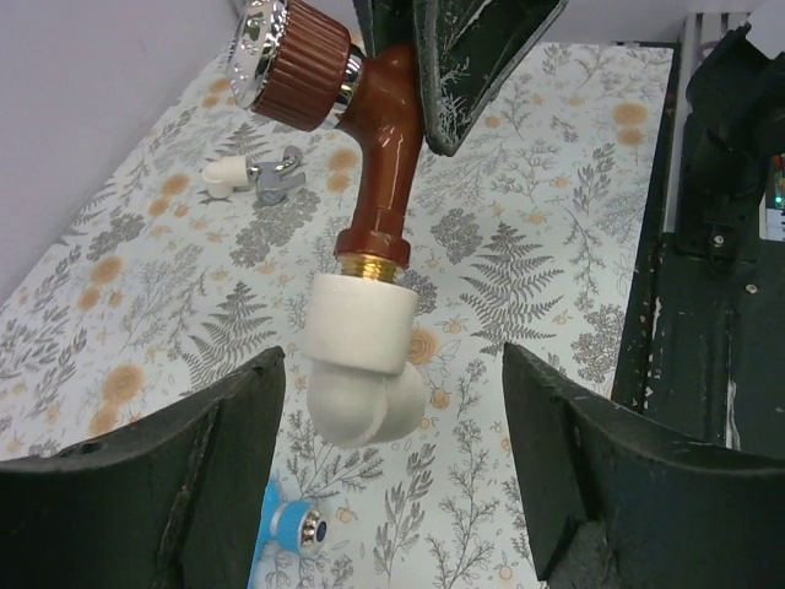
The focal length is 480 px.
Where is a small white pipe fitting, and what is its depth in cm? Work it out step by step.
Pixel: (366, 393)
Opposite edges: (357, 277), (369, 444)
Apparent span = sqrt((369 - 357)^2 + (444 - 277)^2) = 167 px
Physical span: about 5.3 cm
Distance = focal length * physical span / apparent span = 480 * 5.3 / 167 = 15.2 cm
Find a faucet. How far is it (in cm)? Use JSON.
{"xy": [298, 73], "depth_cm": 14.5}
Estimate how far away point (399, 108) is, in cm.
16.5
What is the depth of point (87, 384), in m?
0.51
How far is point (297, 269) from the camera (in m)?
0.54
